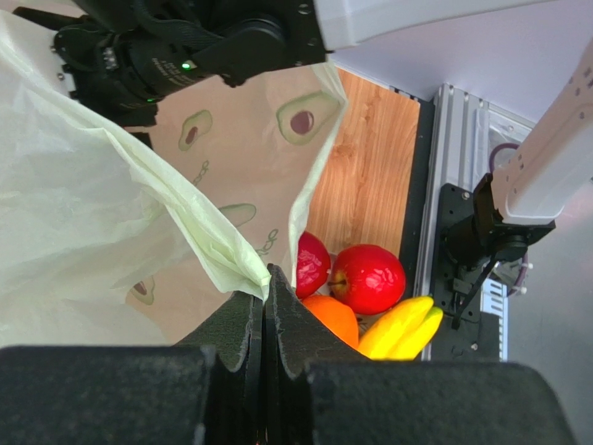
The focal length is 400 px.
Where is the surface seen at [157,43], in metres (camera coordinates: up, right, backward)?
(0.119, -0.093, -0.259)

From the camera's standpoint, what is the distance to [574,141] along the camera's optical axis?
33.3 centimetres

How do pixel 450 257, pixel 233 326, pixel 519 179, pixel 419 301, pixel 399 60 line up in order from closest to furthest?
pixel 233 326 → pixel 519 179 → pixel 419 301 → pixel 450 257 → pixel 399 60

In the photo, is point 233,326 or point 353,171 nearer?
point 233,326

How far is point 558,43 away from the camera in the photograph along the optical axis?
62.0 cm

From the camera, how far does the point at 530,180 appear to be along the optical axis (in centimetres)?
39.0

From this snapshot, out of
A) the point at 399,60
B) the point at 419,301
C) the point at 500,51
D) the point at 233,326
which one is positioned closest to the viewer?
the point at 233,326

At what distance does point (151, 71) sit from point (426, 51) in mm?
537

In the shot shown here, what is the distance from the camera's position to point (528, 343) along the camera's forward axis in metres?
0.56

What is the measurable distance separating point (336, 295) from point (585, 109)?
27.6 centimetres

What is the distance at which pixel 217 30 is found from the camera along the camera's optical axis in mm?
244

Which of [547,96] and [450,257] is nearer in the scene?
[450,257]

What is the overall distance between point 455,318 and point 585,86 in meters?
0.31

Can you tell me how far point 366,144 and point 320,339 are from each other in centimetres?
55.4

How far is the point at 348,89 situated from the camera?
645mm

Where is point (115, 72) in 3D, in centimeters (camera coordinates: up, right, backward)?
(11.2, -13.5, -28.9)

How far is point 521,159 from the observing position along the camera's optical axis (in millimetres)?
403

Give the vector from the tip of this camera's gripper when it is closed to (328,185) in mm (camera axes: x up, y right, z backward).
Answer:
(72, 55, -410)

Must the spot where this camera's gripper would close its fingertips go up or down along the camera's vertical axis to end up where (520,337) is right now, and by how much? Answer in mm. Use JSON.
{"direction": "down", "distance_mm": 133}

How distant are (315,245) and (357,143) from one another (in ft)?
0.78

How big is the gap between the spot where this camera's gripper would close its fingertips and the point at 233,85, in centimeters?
17.0

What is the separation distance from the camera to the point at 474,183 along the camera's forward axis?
64.2 centimetres

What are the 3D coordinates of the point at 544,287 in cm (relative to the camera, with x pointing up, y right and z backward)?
(-9.4, 35.7, -60.3)

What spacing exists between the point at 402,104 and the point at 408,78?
0.300 feet

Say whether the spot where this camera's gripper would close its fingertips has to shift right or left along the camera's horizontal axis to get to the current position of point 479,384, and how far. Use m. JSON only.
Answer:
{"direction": "right", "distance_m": 0.027}

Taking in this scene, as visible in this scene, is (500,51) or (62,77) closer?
(62,77)

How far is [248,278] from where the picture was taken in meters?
0.12
